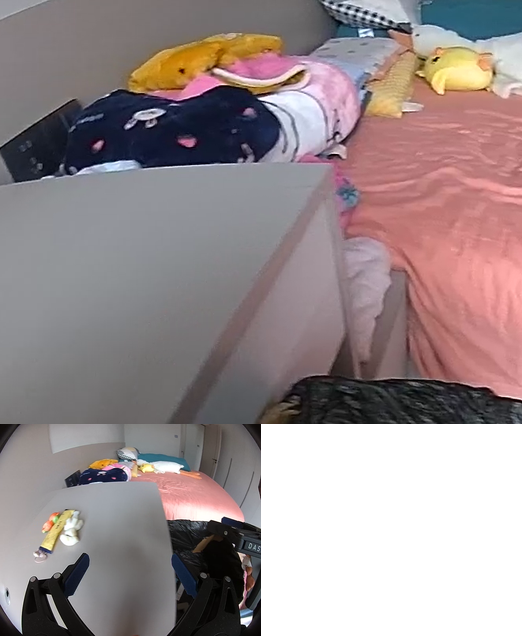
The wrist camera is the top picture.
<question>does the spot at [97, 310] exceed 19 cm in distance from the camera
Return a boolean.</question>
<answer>True</answer>
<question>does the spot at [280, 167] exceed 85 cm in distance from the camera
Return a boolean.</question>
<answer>False</answer>
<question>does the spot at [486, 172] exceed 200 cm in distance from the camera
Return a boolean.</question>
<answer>False</answer>
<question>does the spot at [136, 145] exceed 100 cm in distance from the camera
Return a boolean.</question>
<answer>False</answer>
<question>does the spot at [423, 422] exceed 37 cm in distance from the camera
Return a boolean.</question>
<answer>False</answer>
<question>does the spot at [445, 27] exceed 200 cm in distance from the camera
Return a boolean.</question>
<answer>False</answer>
